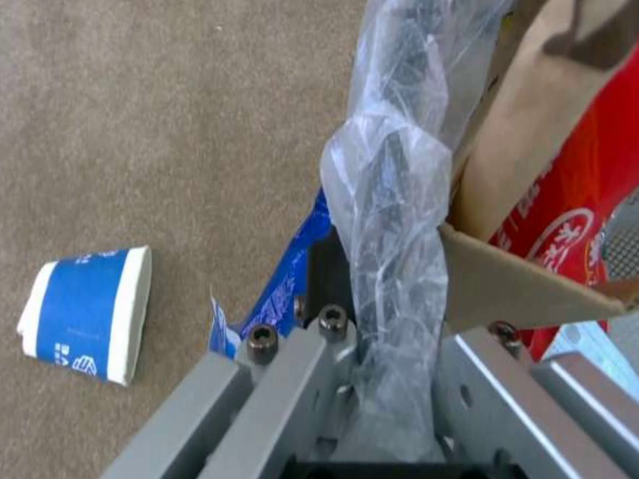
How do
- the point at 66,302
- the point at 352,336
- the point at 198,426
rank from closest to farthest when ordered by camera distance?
the point at 198,426 < the point at 352,336 < the point at 66,302

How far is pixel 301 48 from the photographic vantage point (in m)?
0.508

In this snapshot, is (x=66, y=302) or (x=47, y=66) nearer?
(x=66, y=302)

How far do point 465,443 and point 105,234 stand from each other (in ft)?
1.429

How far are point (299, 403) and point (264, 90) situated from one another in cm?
45.0

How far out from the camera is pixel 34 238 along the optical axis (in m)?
0.408

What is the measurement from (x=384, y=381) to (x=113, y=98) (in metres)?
0.496

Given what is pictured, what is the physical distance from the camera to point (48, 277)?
38.0 centimetres

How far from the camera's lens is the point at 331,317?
0.102 m

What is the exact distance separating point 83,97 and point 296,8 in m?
0.308

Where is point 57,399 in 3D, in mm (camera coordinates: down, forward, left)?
(125, 366, 272)

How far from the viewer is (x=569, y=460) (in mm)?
60

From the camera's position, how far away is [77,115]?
0.453 m

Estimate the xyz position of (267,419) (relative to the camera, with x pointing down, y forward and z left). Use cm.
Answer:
(2.7, 7.0, 1.0)

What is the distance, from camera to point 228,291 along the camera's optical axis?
15.97 inches

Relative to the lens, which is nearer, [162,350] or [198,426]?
[198,426]

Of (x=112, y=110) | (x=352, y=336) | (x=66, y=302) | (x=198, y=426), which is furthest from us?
(x=112, y=110)

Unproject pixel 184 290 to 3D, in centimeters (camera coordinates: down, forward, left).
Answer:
(4.4, 40.3, 15.3)

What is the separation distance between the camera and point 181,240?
418 mm

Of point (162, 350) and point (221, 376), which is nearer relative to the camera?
point (221, 376)

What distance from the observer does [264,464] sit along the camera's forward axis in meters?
0.062

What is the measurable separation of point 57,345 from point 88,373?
0.121 ft
